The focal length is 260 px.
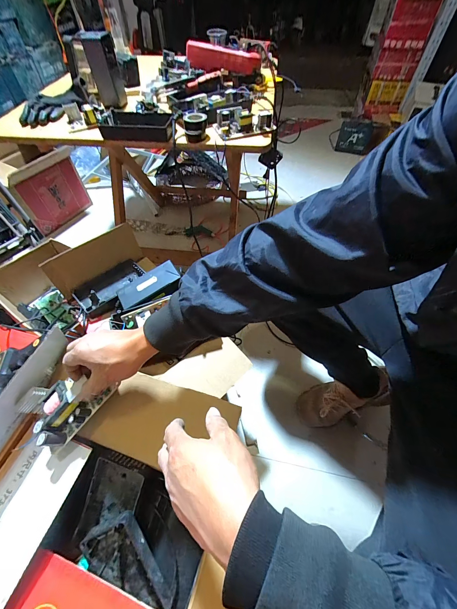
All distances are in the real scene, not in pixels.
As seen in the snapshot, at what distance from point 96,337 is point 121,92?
0.62 metres

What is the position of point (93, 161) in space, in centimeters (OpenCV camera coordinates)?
(-72.3, -76.8, 138.2)

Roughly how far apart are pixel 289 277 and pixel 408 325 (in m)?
0.20

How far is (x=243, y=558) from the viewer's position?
0.18 m

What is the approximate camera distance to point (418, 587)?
156mm

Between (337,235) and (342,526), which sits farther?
(342,526)

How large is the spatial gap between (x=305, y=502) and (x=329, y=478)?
0.274ft

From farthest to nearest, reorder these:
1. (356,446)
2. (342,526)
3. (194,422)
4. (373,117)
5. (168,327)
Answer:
(373,117) → (356,446) → (342,526) → (194,422) → (168,327)

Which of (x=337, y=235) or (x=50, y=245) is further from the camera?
(x=50, y=245)

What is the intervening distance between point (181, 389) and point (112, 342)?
0.512ft

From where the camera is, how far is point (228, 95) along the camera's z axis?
58.2 cm

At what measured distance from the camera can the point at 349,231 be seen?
22.5 centimetres

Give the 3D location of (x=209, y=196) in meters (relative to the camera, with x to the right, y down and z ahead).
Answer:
(-0.094, -0.539, 1.288)

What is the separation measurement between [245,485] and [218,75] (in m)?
0.82

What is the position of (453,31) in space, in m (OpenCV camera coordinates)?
(1.019, -1.237, 1.168)

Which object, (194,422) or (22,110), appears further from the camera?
(22,110)

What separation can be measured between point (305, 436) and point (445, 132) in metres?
0.73

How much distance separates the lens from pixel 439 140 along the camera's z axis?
17.4cm

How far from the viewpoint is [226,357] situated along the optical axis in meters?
0.55

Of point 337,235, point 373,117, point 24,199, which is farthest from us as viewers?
point 373,117

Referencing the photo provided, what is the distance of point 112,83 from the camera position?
1.949ft

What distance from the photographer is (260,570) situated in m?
0.17

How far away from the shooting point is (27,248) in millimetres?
947
